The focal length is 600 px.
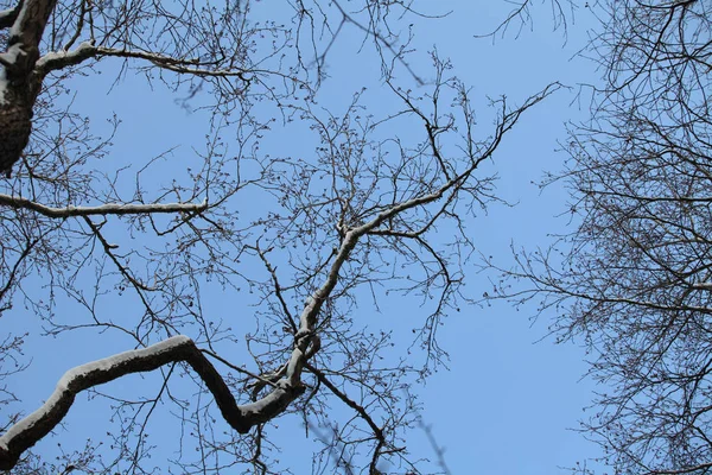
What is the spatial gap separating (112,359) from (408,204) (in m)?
3.66

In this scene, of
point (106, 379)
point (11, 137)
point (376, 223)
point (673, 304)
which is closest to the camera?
point (11, 137)

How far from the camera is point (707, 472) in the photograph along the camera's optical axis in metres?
4.77

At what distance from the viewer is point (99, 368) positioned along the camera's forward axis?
404cm

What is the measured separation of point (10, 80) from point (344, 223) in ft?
13.6

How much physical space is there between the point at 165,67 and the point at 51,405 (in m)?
3.30

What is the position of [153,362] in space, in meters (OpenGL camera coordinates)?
(-1.44, -0.89, -4.29)

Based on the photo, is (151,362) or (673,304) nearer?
(151,362)

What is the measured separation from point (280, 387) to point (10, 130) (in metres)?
2.86

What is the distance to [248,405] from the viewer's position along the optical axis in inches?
189

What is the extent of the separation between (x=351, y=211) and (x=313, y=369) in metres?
2.39

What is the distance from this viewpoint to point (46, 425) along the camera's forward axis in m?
3.77

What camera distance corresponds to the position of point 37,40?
359 centimetres

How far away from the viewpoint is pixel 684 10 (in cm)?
408

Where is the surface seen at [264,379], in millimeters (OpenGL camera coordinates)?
(-744, -1147, -4871)

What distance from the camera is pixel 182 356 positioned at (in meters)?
4.37

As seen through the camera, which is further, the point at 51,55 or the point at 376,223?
the point at 376,223

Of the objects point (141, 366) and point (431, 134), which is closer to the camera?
point (141, 366)

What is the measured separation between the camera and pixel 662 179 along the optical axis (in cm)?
518

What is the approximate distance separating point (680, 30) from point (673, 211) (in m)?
1.87

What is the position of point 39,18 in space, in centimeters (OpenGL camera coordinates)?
(-185, 128, -353)

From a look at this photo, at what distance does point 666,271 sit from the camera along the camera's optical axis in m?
5.05

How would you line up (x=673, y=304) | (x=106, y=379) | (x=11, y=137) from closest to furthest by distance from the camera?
(x=11, y=137), (x=106, y=379), (x=673, y=304)
